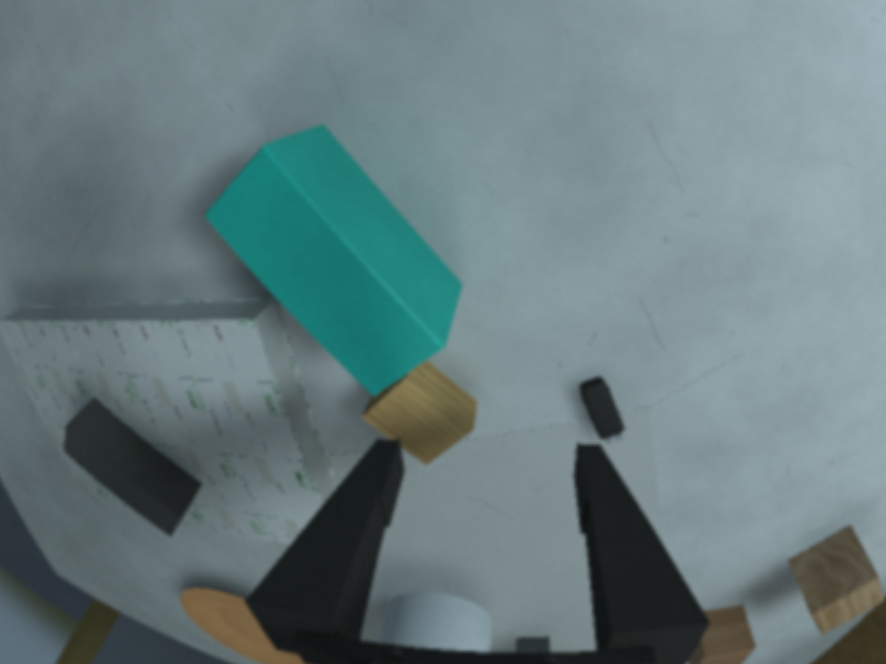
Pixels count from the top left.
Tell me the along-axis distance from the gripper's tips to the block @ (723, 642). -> about 45 mm
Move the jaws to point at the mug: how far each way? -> left by 45 mm and down by 213 mm
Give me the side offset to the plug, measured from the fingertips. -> right by 51 mm
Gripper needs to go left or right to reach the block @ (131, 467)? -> left
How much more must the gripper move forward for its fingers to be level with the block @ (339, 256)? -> about 15 mm
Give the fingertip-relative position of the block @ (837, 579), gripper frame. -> right by 239 mm, down by 176 mm and forward by 37 mm
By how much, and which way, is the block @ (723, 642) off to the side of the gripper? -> right by 172 mm
